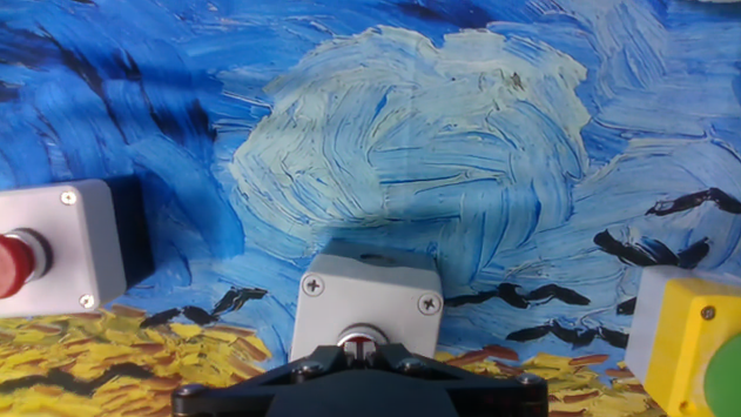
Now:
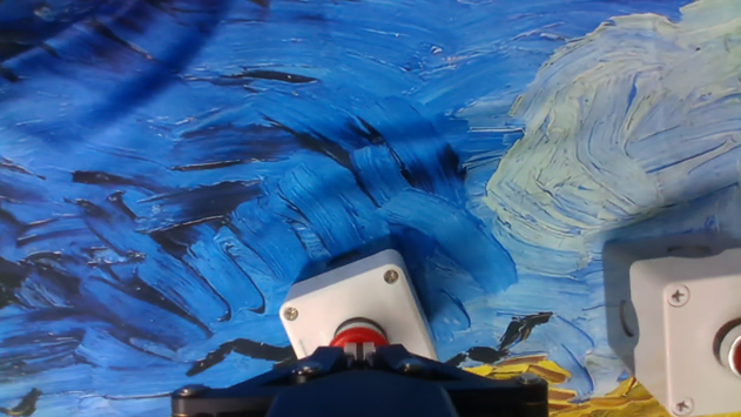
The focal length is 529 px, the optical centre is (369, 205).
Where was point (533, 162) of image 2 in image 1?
[282, 143]
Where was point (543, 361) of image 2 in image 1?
[251, 336]
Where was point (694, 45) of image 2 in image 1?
[451, 74]
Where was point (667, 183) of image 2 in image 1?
[394, 198]
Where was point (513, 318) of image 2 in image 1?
[232, 288]
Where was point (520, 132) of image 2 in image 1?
[268, 108]
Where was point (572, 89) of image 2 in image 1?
[327, 83]
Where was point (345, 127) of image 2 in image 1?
[110, 56]
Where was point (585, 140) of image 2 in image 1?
[332, 136]
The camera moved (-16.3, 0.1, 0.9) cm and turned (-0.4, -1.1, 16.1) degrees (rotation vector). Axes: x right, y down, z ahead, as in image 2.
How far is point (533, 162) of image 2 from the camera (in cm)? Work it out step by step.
Match in image 1: (282, 143)
Lens distortion: small
With the camera's turn undone = (282, 143) rotated by (0.4, 1.1, -16.1) degrees = (278, 165)
Parallax in x = 278 - 533 = -255 px
Pixels from centre = 278 - 369 = -91 px
Depth = (focal length * move right - pixels from centre * move ahead) / parallax = (529 * (-16.3) - (-91) * 0.9) / (-255) = (-8622.7 - (-81.9)) / (-255) = -8540.8 / (-255) = 33.5 cm
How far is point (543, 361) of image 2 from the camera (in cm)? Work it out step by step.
Match in image 1: (251, 336)
Lens distortion: small
With the camera's turn undone = (251, 336) rotated by (0.4, 1.1, -16.1) degrees = (302, 358)
Parallax in x = 302 - 543 = -241 px
Pixels from centre = 302 - 369 = -67 px
Depth = (focal length * move right - pixels from centre * move ahead) / parallax = (529 * (-16.3) - (-67) * 0.9) / (-241) = (-8622.7 - (-60.3)) / (-241) = -8562.4 / (-241) = 35.5 cm
